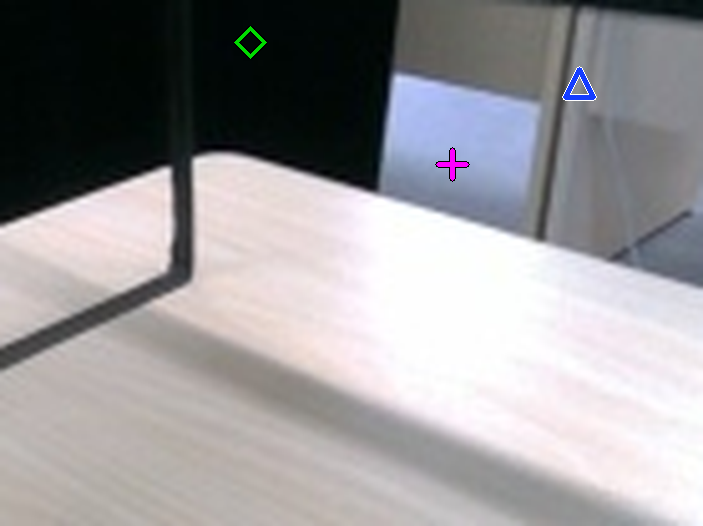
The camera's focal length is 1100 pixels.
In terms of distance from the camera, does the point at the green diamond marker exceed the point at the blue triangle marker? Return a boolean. False
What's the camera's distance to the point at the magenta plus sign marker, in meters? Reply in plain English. The camera is separated from the point at the magenta plus sign marker by 2.51 m.
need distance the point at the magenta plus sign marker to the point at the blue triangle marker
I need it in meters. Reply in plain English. Going straight from the point at the magenta plus sign marker to the point at the blue triangle marker covers 0.67 m.
